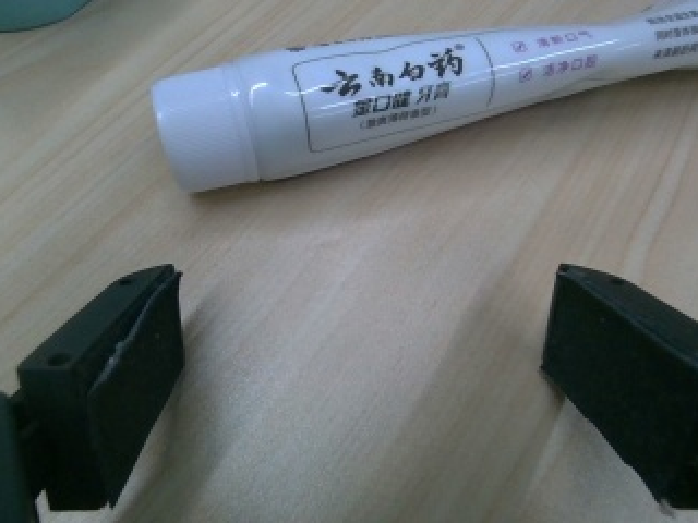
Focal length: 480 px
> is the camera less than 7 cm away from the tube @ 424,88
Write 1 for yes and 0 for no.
0
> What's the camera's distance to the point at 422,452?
about 9.8 cm
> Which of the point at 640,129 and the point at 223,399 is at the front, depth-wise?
the point at 223,399
